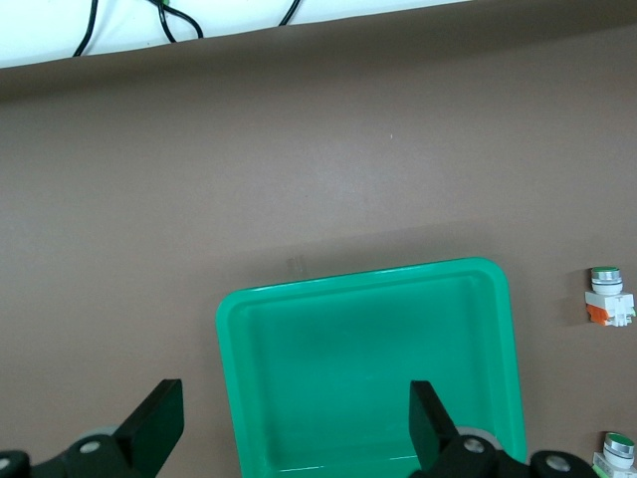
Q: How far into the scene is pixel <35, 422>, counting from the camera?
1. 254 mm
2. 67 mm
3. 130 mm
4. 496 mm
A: 4
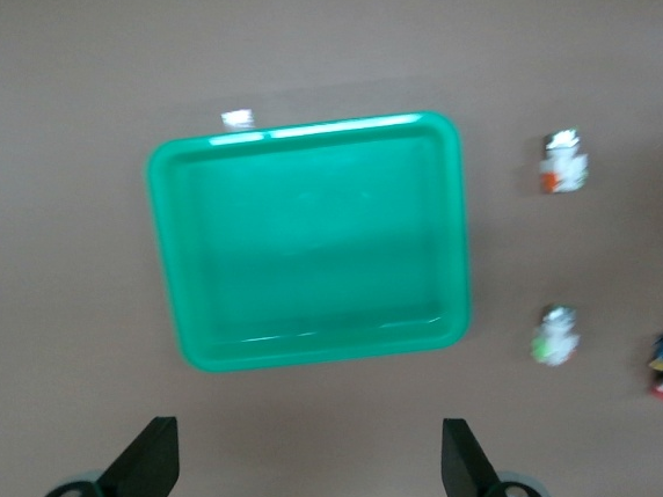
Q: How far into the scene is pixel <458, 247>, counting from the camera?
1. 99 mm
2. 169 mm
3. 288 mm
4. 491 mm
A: 4
